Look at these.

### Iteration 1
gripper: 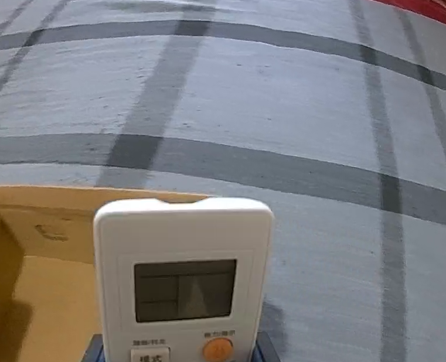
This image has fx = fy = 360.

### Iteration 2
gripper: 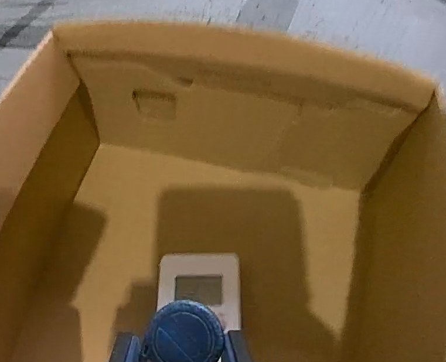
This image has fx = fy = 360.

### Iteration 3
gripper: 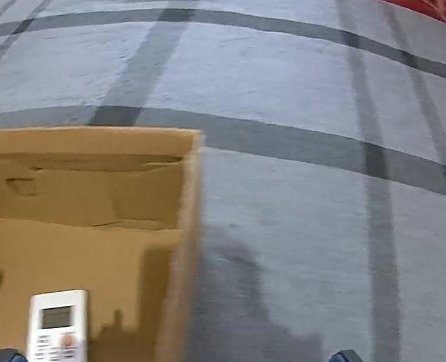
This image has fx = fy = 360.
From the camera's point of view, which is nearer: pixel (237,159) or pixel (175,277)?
pixel (175,277)
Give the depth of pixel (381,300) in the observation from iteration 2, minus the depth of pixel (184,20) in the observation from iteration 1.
-432 millimeters
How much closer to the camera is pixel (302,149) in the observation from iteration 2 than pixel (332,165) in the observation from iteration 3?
156 millimeters
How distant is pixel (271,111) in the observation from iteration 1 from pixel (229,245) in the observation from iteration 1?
398 millimeters
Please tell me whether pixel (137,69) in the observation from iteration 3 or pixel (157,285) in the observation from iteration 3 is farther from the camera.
pixel (137,69) in the observation from iteration 3
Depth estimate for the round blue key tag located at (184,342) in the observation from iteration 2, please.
112 millimeters
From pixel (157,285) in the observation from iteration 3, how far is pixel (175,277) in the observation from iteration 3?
125 millimeters
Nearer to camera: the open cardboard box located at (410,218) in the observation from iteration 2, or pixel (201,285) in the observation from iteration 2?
the open cardboard box located at (410,218) in the observation from iteration 2
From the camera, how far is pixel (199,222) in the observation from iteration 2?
238 millimeters
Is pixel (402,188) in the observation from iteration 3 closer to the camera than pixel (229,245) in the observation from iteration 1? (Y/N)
N
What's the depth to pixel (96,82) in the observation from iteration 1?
507 millimeters
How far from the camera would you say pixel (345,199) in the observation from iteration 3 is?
353 millimeters
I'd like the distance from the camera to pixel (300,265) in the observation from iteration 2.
222 millimeters
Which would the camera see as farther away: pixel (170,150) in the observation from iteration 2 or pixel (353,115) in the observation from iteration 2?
pixel (170,150) in the observation from iteration 2
